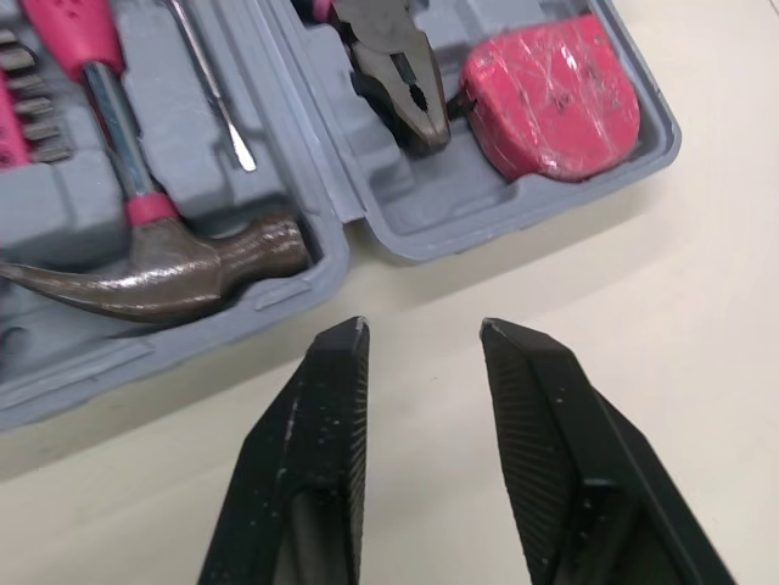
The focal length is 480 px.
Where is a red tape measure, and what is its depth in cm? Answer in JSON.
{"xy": [548, 99], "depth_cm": 15.8}
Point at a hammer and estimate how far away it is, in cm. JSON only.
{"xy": [158, 273], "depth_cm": 12.3}
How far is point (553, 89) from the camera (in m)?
0.159
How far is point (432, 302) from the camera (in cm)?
15.2
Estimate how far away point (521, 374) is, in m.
0.077
